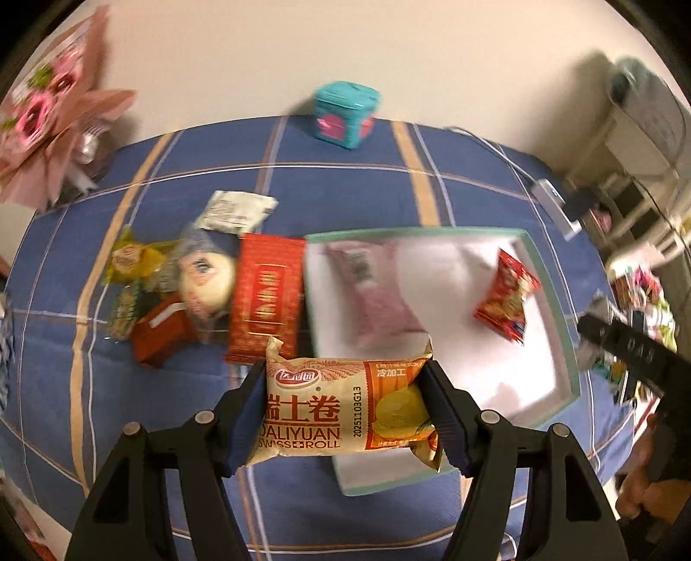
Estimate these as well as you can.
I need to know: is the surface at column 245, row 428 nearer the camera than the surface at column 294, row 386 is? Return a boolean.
True
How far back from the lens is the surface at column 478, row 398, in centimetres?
22.7cm
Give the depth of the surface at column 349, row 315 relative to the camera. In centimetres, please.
24.8cm
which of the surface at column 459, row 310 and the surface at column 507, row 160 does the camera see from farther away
The surface at column 507, row 160
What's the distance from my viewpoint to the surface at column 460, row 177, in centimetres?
35.2cm
